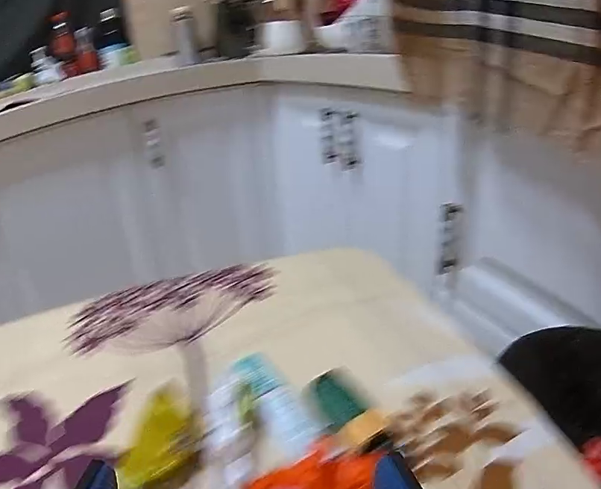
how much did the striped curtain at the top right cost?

Can't tell its price from the photo.

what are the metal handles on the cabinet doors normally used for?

Pulling the doors open.

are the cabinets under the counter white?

Yes, they're white.

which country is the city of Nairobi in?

Nairobi is in Kenya.

Which is farther from the spot the photo was taken from, the surface at (432, 45) or the cluttered counter located at (60, 73)?

the cluttered counter located at (60, 73)

